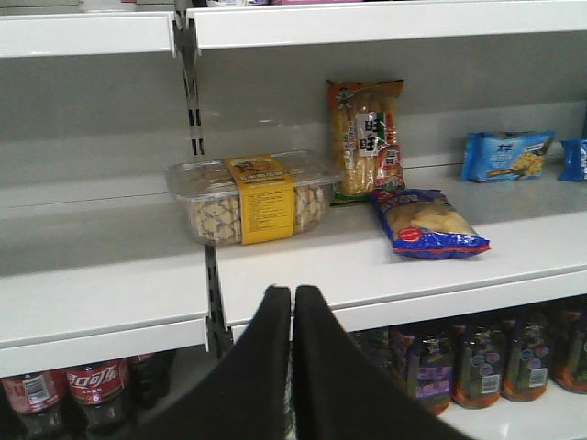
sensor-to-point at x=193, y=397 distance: 6.8 cm
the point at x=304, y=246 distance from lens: 62.9 cm
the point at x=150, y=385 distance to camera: 70.9 cm
